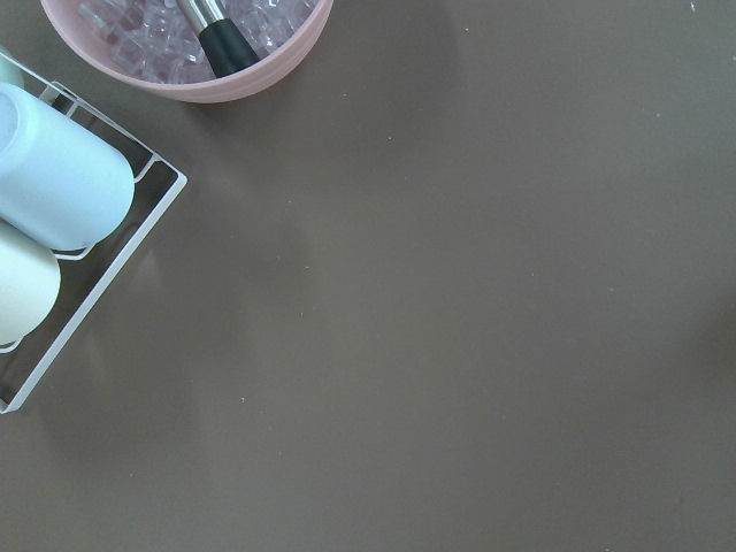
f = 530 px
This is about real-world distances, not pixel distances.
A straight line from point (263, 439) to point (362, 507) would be 88 mm long.
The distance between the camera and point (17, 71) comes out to 343 mm.
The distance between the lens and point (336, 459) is 394 mm.
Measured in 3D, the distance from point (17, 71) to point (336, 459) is 339 mm.
